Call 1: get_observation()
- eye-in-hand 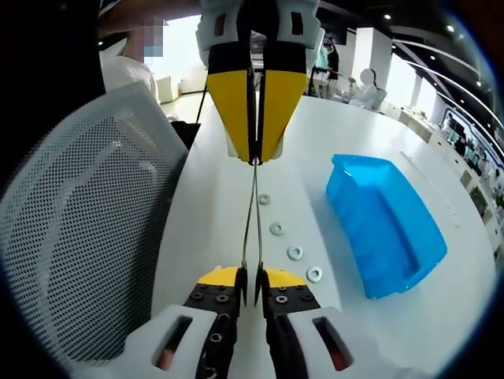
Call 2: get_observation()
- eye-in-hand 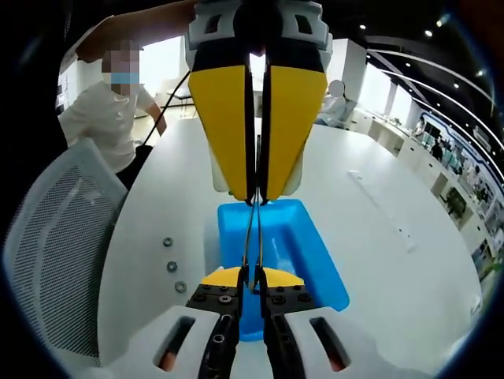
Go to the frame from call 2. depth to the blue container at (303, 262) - 21.3 centimeters
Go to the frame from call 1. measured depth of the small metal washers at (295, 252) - 15.1 centimeters
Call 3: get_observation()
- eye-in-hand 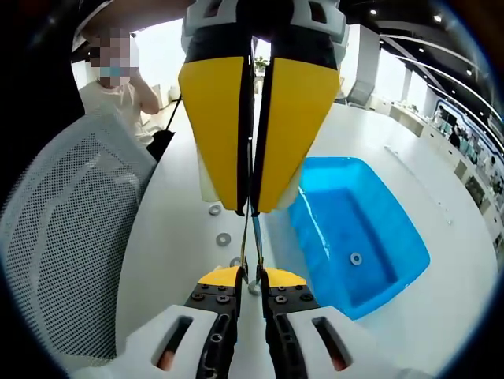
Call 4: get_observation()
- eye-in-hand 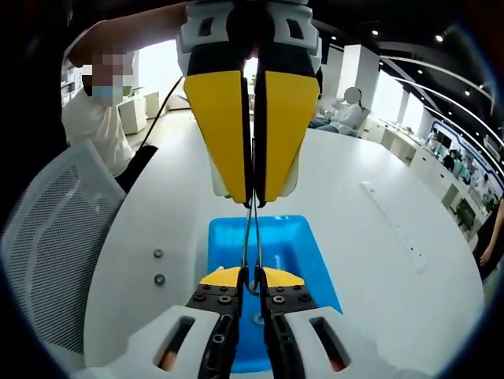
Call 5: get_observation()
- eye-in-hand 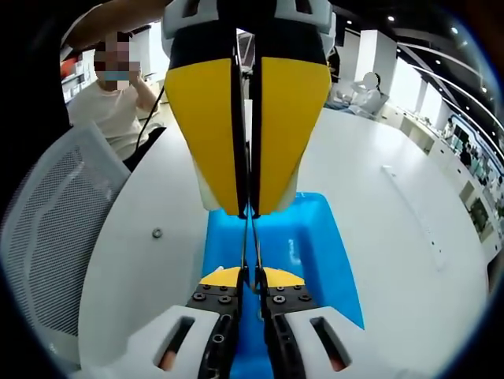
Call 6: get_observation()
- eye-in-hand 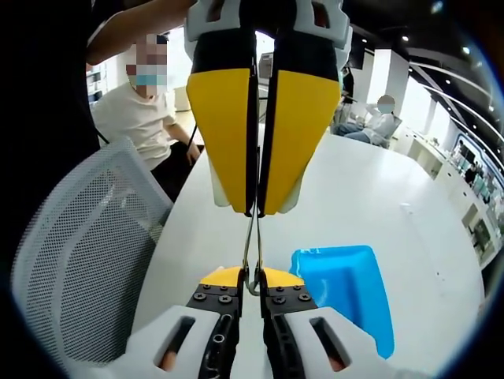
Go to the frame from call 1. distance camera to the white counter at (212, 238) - 15.9 centimeters
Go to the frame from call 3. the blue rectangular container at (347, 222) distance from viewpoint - 18.1 centimeters
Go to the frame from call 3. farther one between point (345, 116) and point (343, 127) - Point (345, 116)
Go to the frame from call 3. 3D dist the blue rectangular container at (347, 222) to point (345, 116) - 54.6 centimeters
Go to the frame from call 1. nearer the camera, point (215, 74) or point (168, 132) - Point (215, 74)
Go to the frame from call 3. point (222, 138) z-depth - 4.3 centimeters
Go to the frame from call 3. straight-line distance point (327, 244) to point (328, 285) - 6.5 centimeters
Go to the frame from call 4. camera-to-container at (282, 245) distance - 22.6 centimeters
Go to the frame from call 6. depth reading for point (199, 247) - 23.1 centimeters
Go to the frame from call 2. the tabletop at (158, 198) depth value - 28.3 centimeters
